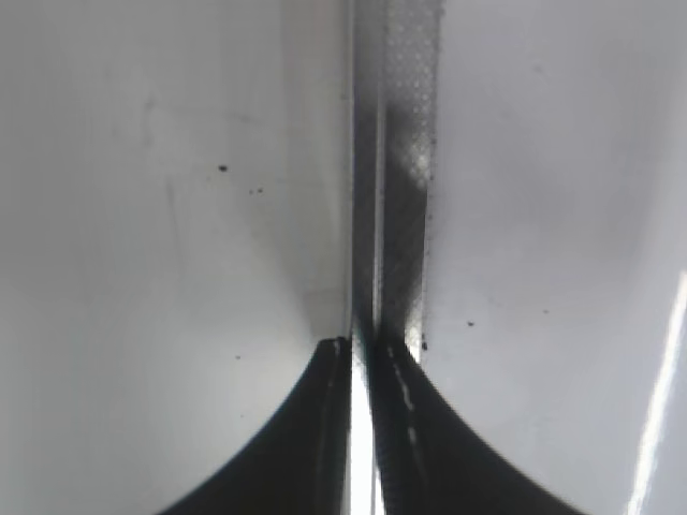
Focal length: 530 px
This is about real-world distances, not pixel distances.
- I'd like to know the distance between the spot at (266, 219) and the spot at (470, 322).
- 5.4 cm.
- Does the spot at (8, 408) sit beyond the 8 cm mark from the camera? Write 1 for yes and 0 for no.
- 1
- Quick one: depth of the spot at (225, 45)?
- 10.5 cm.
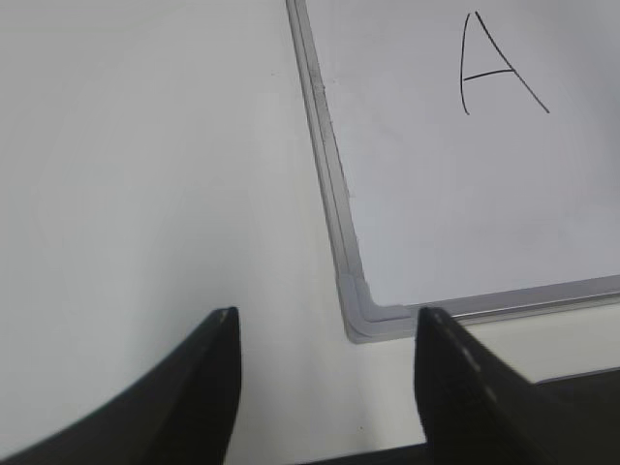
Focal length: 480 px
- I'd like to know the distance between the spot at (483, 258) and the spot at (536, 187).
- 8.1 cm.
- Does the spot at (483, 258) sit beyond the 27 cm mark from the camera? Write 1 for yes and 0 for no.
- 1
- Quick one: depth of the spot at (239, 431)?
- 30.5 cm.
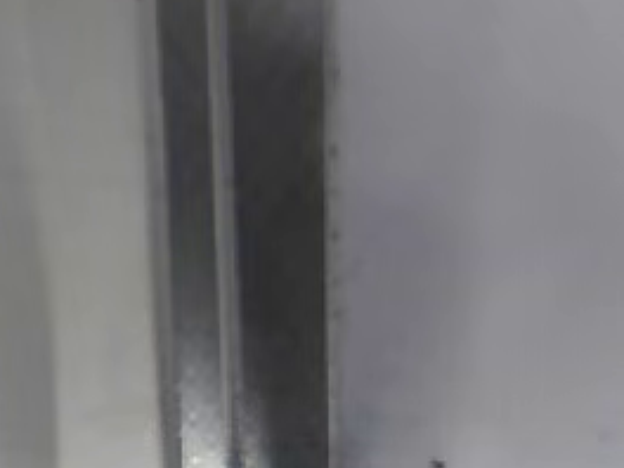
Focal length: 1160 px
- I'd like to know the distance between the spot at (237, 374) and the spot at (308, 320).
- 1.0 cm.
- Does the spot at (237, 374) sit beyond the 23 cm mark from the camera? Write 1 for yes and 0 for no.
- 0
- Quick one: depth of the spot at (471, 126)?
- 12.4 cm.
